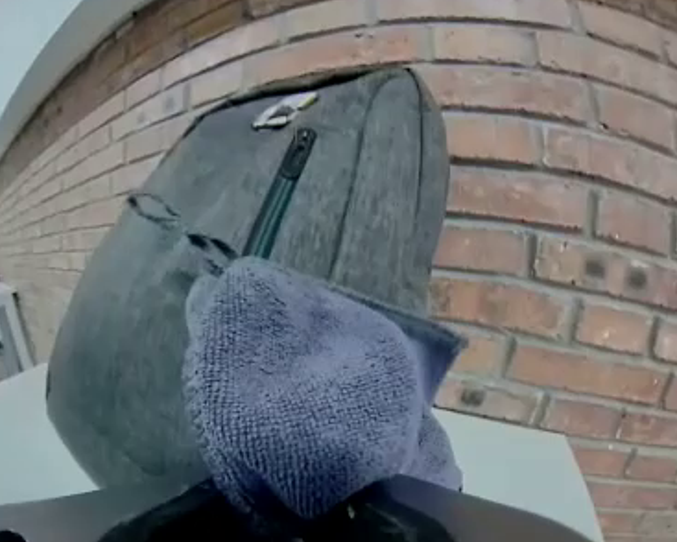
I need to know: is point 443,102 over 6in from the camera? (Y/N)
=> Y
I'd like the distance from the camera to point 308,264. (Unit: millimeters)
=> 126mm
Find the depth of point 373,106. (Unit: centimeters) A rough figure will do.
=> 20cm
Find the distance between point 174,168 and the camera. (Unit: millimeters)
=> 218mm
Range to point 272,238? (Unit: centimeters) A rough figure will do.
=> 13cm
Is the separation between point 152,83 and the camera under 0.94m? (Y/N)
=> Y
